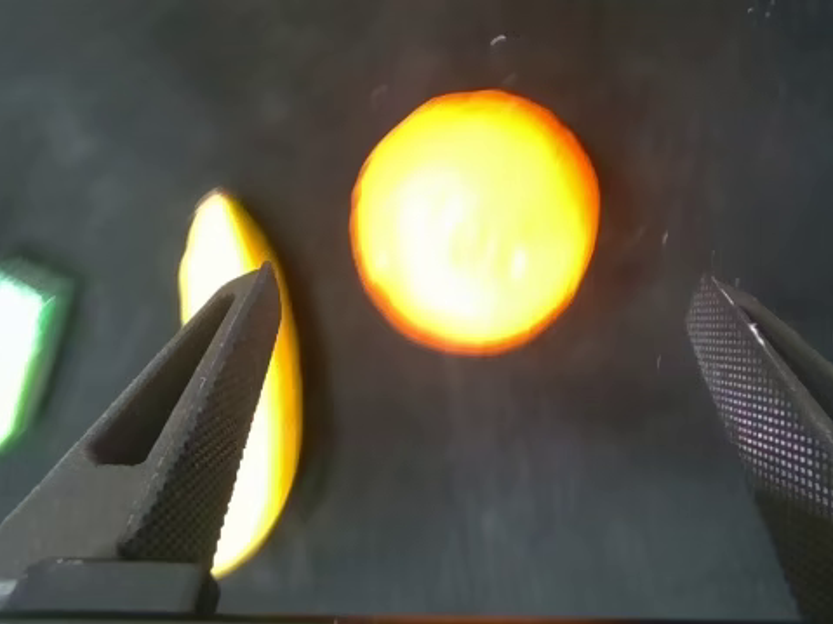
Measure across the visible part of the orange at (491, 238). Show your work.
True size ~ 6.7 cm
Edge pixels: (388, 135), (561, 308)
Size in the image = sqrt((561 - 388)**2 + (308 - 135)**2) = 245 px
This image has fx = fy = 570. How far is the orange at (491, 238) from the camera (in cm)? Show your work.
Distance from the camera = focal length * true size / size in the image = 570 * 6.7 / 245 = 15.6 cm
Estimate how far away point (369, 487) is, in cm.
25.0
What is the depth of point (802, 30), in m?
0.168
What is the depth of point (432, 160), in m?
0.142
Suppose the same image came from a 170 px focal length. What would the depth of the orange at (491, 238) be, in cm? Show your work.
Distance from the camera = focal length * true size / size in the image = 170 * 6.7 / 245 = 4.6 cm
